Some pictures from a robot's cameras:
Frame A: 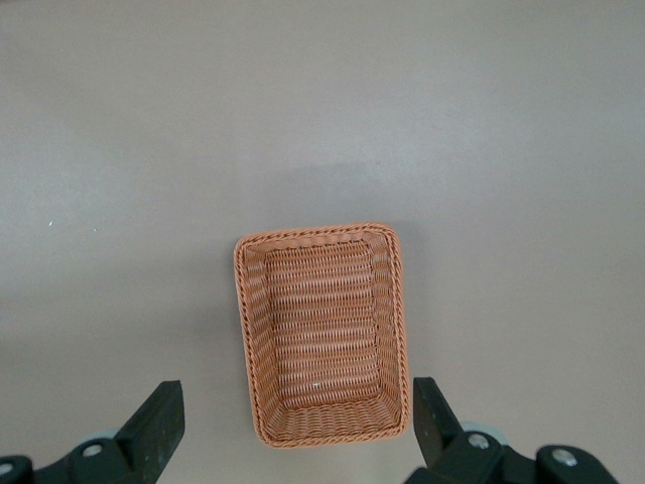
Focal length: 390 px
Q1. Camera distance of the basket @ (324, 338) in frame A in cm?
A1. 64.4

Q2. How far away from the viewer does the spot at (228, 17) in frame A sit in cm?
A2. 58.2

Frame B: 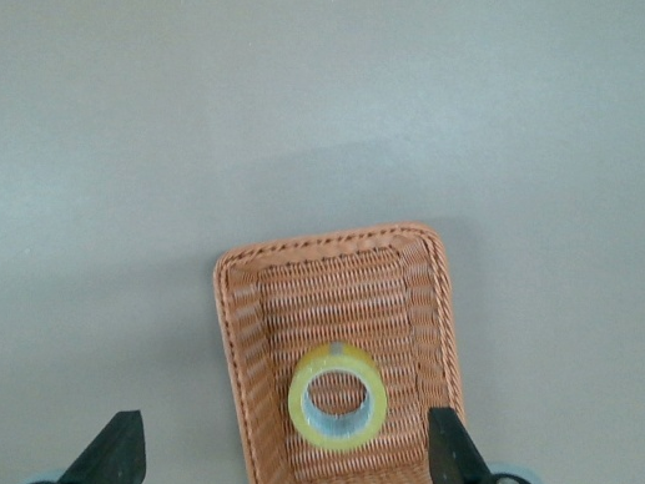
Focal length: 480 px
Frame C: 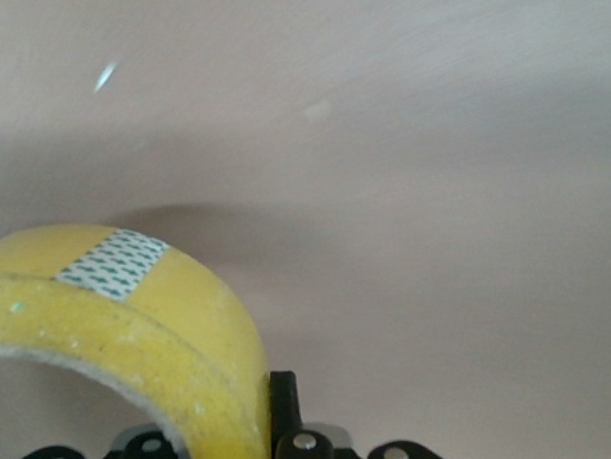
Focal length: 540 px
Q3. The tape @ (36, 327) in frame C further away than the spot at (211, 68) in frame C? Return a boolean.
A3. false

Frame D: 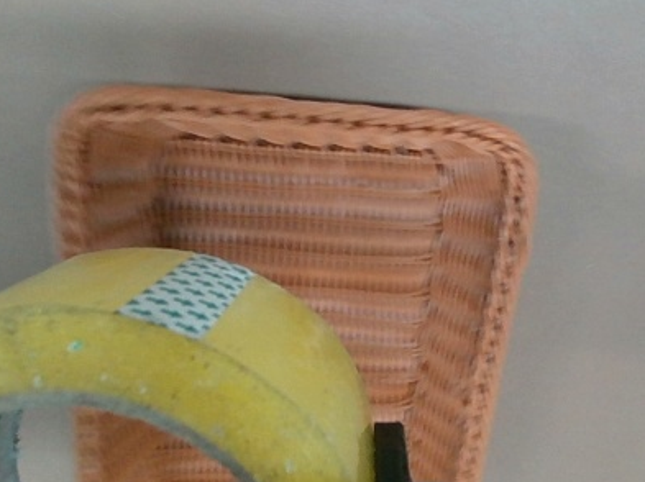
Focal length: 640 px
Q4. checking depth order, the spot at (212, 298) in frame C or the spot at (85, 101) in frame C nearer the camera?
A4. spot at (212, 298) in frame C

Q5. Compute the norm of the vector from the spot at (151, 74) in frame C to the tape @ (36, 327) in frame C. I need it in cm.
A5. 9.2

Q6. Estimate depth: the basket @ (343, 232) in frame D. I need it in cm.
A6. 38.8

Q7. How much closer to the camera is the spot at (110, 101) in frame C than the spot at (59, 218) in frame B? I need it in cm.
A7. 39.7

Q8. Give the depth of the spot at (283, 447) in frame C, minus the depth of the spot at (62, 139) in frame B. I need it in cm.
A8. -43.2

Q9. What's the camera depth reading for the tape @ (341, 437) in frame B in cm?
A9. 54.9

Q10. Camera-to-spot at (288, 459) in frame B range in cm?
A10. 59.4

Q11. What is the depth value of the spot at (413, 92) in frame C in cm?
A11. 17.8

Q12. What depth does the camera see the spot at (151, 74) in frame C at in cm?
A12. 16.6

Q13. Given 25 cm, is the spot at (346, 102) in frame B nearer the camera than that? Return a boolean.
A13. false

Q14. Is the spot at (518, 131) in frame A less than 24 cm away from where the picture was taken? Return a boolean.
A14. false

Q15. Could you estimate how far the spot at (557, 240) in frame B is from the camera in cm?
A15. 54.7

